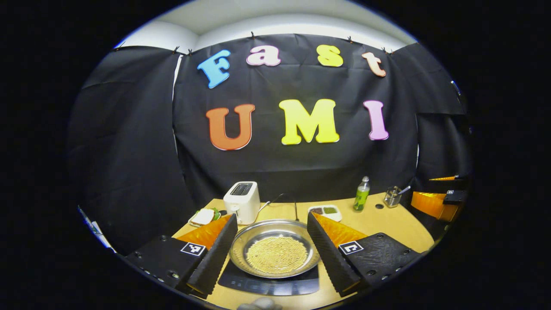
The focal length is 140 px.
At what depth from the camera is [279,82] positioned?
718 mm

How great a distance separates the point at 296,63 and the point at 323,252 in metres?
0.969

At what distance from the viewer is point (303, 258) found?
0.956 ft

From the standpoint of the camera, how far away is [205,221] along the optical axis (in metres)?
0.496

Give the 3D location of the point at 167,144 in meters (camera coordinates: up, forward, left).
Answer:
(0.089, 0.684, 0.679)

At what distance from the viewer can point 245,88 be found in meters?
0.740

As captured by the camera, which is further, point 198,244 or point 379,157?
point 379,157

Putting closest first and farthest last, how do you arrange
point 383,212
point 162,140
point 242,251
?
1. point 242,251
2. point 383,212
3. point 162,140

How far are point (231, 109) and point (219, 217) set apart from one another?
0.688 m

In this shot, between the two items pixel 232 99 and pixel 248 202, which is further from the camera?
pixel 232 99

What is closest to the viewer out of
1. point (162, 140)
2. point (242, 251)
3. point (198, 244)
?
point (198, 244)

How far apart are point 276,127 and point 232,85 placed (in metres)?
0.432

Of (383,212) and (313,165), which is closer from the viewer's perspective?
(383,212)

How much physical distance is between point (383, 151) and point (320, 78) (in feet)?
2.194

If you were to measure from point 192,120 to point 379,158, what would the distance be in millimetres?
1267

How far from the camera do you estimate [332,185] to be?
2.551ft

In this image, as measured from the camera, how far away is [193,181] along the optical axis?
82.0cm

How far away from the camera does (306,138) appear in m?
0.769

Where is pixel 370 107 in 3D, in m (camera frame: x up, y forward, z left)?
(0.357, 0.666, -0.619)

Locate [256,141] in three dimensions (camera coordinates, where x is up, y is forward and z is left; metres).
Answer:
(0.105, 0.784, 0.102)

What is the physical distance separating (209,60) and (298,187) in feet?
3.924

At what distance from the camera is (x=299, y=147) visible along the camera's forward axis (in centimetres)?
77.3

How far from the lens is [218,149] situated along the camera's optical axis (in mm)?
795
